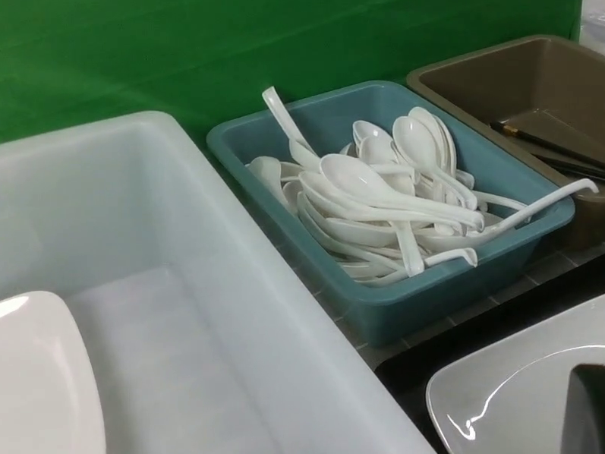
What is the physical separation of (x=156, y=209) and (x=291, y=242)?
14.5 cm

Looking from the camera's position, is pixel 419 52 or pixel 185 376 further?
pixel 419 52

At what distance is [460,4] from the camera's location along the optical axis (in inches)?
30.09

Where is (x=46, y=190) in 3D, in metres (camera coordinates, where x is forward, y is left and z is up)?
(0.591, 0.210, 0.030)

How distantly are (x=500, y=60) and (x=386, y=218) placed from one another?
1.077 ft

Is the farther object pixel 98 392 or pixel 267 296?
pixel 98 392

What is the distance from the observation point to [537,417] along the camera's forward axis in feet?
1.636

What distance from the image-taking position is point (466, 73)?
79.0 cm

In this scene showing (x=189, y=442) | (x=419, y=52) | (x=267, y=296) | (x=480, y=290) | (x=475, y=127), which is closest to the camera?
(x=267, y=296)

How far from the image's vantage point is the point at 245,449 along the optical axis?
0.504 metres

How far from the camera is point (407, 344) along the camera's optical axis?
572 millimetres

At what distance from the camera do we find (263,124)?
0.705m

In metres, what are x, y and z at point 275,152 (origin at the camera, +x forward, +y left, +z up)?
(0.724, 0.028, 0.078)

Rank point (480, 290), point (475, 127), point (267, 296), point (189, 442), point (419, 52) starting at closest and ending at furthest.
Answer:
point (267, 296)
point (189, 442)
point (480, 290)
point (475, 127)
point (419, 52)

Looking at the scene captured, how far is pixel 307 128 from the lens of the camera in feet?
2.415

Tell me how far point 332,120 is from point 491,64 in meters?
0.212

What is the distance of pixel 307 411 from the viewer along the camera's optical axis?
0.421 m

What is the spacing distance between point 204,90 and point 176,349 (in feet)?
0.831

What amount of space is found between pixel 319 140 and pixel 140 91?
19.7 cm

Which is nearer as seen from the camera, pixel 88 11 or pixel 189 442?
pixel 189 442

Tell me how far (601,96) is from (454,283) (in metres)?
0.384

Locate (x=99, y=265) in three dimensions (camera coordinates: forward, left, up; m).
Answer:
(0.650, 0.186, -0.035)

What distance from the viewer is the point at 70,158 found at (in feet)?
1.922
